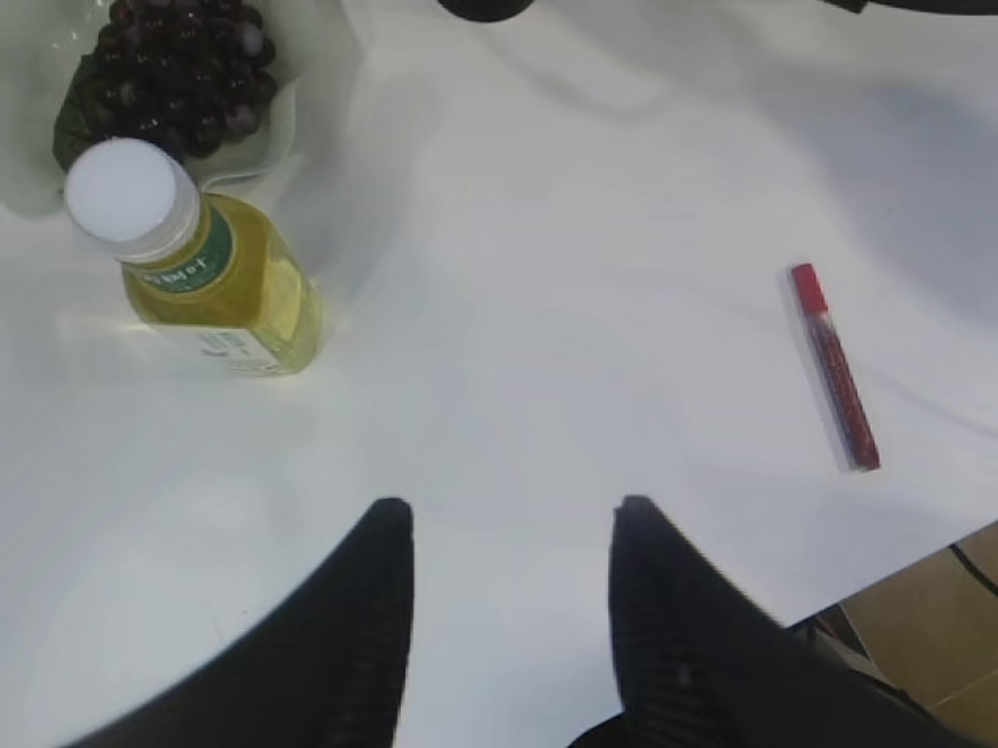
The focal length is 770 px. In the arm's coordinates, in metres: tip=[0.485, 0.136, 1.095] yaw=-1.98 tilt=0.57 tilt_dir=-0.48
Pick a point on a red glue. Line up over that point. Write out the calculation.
Red glue: at (836, 390)
Where the gripper would land: (476, 518)
Gap right in the picture ≈ 0.217 m
Gap up in the picture ≈ 0.078 m
Picture right, in the arm's axes = (cos(yaw), sin(yaw)) = (cos(-1.98), sin(-1.98)) = (-0.398, -0.917)
Picture up, in the arm's axes = (-sin(yaw), cos(yaw)) = (0.917, -0.398)
Move = gap right × picture right + gap up × picture up = 0.217 × (-0.398, -0.917) + 0.078 × (0.917, -0.398) = (-0.015, -0.230) m
New position = tip + move = (0.485, 0.136) + (-0.015, -0.230) = (0.470, -0.094) m
Distance to move = √((-0.015)² + (-0.230)²) = 0.230 m
Lined up to begin with (within 0.02 m)? 0.230 ≥ 0.02, so no
